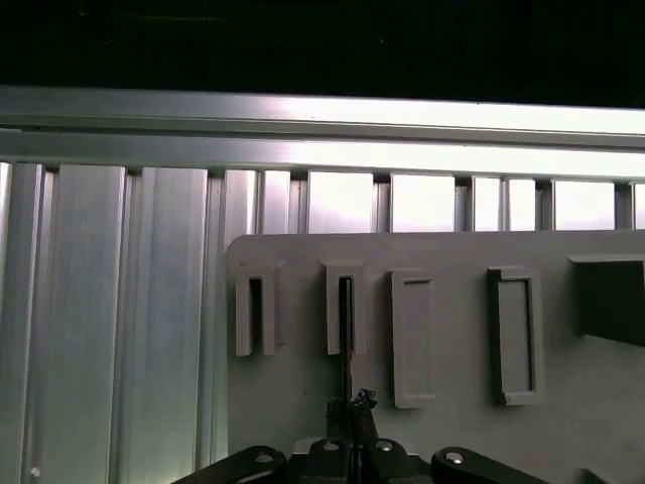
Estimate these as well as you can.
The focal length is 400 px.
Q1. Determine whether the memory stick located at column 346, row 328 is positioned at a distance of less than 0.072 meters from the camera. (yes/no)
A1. no

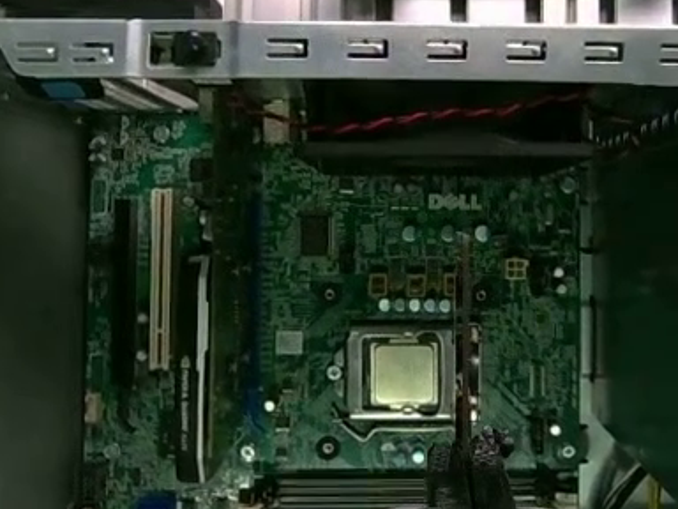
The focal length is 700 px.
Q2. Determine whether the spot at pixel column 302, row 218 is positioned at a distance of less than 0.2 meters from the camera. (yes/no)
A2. no

